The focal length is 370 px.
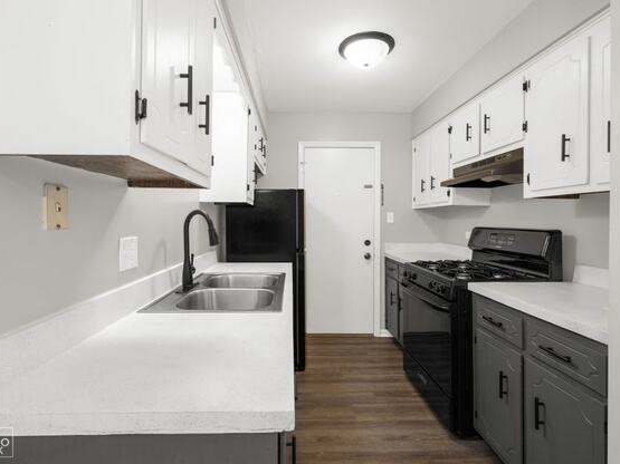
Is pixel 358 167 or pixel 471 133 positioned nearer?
pixel 471 133

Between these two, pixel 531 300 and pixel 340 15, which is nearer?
pixel 531 300

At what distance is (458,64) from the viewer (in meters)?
2.81

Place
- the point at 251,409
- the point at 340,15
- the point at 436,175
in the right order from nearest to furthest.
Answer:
the point at 251,409, the point at 340,15, the point at 436,175

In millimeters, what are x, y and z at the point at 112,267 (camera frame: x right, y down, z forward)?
(-662, 118, 1269)

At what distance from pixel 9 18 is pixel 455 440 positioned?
2486 millimetres

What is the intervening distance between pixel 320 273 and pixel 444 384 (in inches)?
79.3

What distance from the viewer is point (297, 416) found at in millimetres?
2328

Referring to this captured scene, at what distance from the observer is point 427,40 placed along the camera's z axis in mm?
2459

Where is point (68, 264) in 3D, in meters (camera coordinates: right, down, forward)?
(-0.66, 0.09, 1.04)

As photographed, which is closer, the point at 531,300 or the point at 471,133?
the point at 531,300

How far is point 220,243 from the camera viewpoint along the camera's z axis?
10.2ft

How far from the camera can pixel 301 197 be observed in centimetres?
312

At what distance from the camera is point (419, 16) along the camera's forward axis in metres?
2.18

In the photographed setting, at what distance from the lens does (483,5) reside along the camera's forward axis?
205 centimetres

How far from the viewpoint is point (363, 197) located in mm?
4001

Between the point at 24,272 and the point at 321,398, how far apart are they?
2114 millimetres

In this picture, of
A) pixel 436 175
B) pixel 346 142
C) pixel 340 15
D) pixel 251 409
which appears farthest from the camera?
pixel 346 142

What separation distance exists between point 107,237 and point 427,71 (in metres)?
2.72

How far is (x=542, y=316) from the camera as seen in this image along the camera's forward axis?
1407 millimetres

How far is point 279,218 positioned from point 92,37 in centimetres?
240

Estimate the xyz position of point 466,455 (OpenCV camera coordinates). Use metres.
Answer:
(0.83, 1.19, 1.89)

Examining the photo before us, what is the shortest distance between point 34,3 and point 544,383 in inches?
75.5
